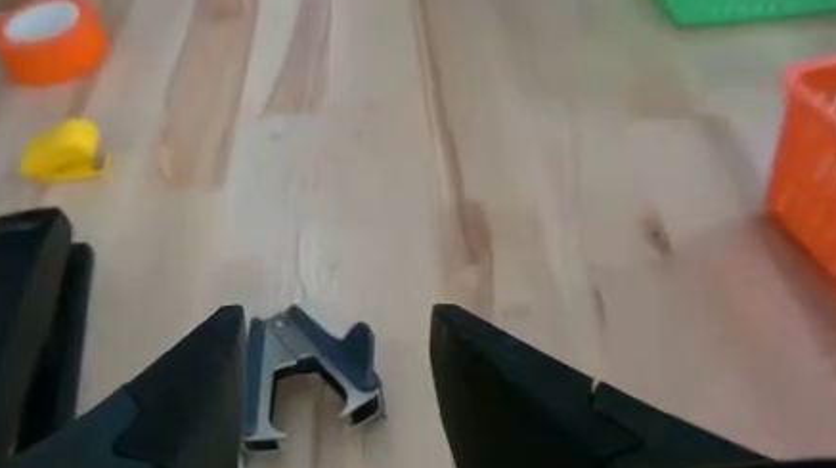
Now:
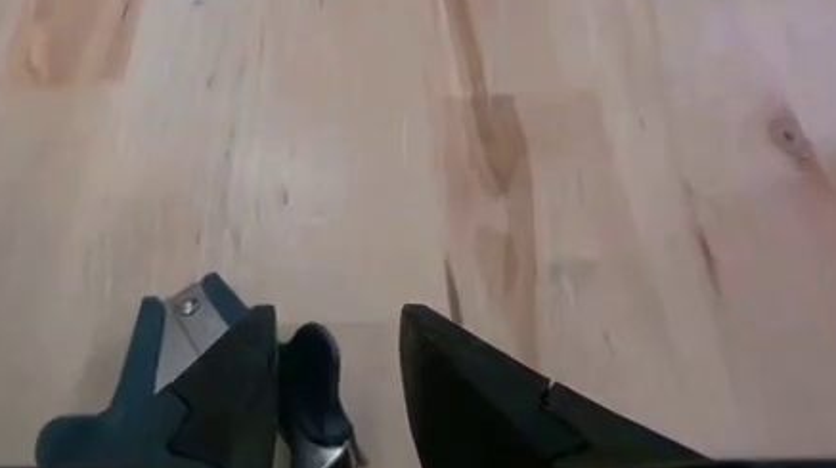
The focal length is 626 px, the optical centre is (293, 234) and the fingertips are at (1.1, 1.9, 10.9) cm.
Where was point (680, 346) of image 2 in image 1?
[579, 359]
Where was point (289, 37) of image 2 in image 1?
[337, 161]
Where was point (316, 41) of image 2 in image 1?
[354, 164]
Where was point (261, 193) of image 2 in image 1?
[320, 263]
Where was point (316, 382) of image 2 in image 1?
[364, 351]
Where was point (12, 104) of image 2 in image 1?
[150, 199]
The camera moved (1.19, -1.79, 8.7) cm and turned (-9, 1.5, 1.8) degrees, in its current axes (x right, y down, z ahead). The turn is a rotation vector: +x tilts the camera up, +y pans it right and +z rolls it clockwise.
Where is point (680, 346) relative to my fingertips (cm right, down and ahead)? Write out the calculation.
Match in image 1: (579, 359)
Lens distortion: small
Without the rotation = (579, 359) rotated by (9, -1.5, -1.8) degrees = (557, 250)
Shift in x = 557 - 680 = -123 px
Pixels from centre = 557 - 293 = 264 px
Depth = (focal length * move right - pixels from centre * move ahead) / shift = (626 * 1.19 - 264 * 8.7) / (-123) = (744.94 - 2296.8) / (-123) = -1551.86 / (-123) = 12.6 cm
Right of the camera = (x - centre x) * depth / focal length = (680 - 293) * 12.6 / 626 = 7.8 cm
Down from the camera = (y - centre y) * depth / focal length = (346 - 234) * 12.6 / 626 = 2.3 cm
From the fingertips = (right, down, depth) - fingertips = (7.8, 2.3, 12.6) - (1.1, 1.9, 10.9) = (6.7, 0.4, 1.7) cm
Is that point where the fingertips would close? no
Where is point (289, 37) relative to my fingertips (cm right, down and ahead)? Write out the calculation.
Match in image 1: (337, 161)
Lens distortion: small
Without the rotation = (337, 161) rotated by (9, -1.5, -1.8) degrees = (318, 58)
Shift in x = 318 - 289 = 29 px
Pixels from centre = 318 - 293 = 25 px
Depth = (focal length * move right - pixels from centre * move ahead) / shift = (626 * 1.19 - 25 * 8.7) / 29 = (744.94 - 217.5) / 29 = 527.44 / 29 = 18.2 cm
Right of the camera = (x - centre x) * depth / focal length = (289 - 293) * 18.2 / 626 = -0.1 cm
Down from the camera = (y - centre y) * depth / focal length = (37 - 234) * 18.2 / 626 = -5.7 cm
From the fingertips = (right, down, depth) - fingertips = (-0.1, -5.7, 18.2) - (1.1, 1.9, 10.9) = (-1.2, -7.6, 7.3) cm
Is that point where the fingertips would close? no
